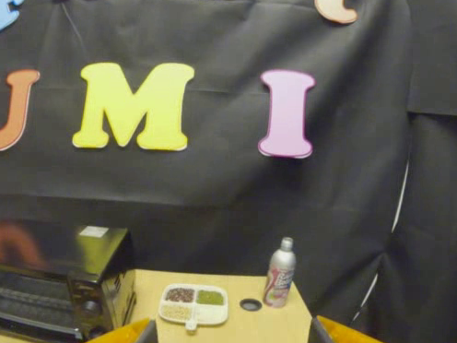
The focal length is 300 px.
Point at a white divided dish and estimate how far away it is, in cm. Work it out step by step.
Position in the image: (177, 311)
Opposite edges: (159, 307), (228, 307)
Size in pixels = 228 - 159 = 69 px
Actual size ≈ 15.8 cm
Depth = focal length * actual size / size in pixels = 300 * 15.8 / 69 = 68.7 cm
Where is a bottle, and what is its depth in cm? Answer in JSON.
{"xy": [279, 278], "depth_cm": 67.7}
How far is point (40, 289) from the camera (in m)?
0.56
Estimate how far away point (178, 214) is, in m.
0.84
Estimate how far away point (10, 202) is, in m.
0.70
